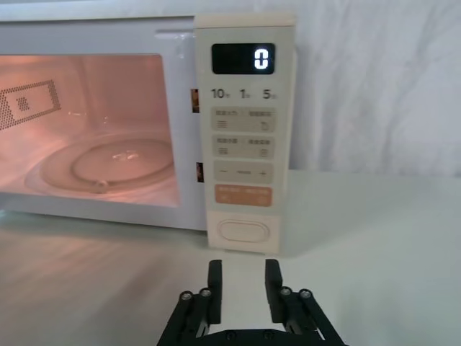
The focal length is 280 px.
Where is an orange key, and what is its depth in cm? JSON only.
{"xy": [243, 195], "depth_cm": 28.9}
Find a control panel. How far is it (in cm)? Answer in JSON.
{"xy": [243, 231], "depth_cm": 30.9}
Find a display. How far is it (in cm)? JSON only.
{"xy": [253, 59], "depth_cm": 23.0}
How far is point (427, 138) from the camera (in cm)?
54.2
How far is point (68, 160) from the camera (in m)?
0.46
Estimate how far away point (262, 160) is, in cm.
26.8
